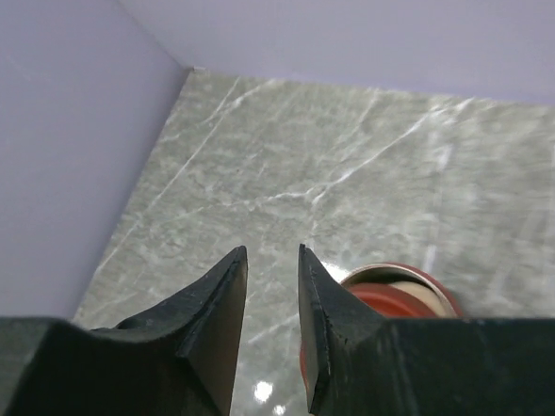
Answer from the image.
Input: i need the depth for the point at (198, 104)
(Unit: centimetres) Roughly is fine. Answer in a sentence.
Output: In camera coordinates, the point at (198, 104) has a depth of 60 cm.
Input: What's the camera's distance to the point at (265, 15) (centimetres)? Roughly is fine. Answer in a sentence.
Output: In camera coordinates, the point at (265, 15) has a depth of 43 cm.
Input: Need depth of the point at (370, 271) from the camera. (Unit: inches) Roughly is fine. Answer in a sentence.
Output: The point at (370, 271) lies at roughly 12 in from the camera.
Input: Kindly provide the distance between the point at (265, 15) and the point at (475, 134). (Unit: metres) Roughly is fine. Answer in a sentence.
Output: The point at (475, 134) lies at a distance from the point at (265, 15) of about 0.27 m.
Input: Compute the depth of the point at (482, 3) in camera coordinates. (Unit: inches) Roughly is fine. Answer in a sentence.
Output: The distance from the camera to the point at (482, 3) is 12 in.
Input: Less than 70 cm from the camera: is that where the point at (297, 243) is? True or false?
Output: true
